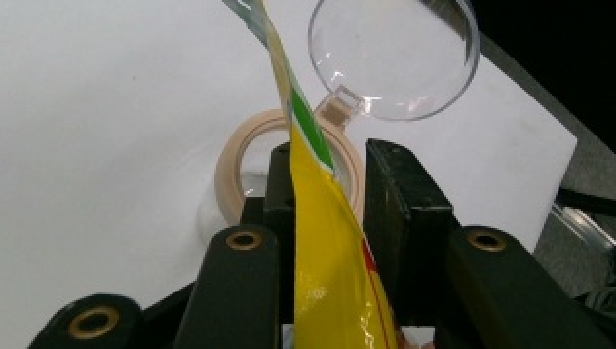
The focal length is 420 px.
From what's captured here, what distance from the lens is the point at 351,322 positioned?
7.4 cm

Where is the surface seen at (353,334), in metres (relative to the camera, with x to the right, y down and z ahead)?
(0.008, 0.027, 0.073)

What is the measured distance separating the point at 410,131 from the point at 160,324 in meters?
0.333

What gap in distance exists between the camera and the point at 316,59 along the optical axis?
21.4 cm

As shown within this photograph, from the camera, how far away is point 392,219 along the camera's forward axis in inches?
3.36

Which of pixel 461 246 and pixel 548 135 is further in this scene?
pixel 548 135

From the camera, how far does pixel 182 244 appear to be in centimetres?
27.4

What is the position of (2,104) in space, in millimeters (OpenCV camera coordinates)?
(-197, -45, 265)

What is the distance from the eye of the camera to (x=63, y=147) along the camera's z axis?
26.9cm

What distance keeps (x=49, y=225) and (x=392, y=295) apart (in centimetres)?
24.0

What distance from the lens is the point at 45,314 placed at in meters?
0.234

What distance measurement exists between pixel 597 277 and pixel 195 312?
163.0 cm

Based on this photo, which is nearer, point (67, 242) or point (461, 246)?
point (461, 246)

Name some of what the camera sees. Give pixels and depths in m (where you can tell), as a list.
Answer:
- bag [332, 307]: 0.075 m
- clear round plastic scoop [394, 39]

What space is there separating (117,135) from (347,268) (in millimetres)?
250

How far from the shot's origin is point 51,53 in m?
0.288

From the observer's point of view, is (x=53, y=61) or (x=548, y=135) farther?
(x=548, y=135)

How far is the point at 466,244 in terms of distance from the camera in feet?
0.244
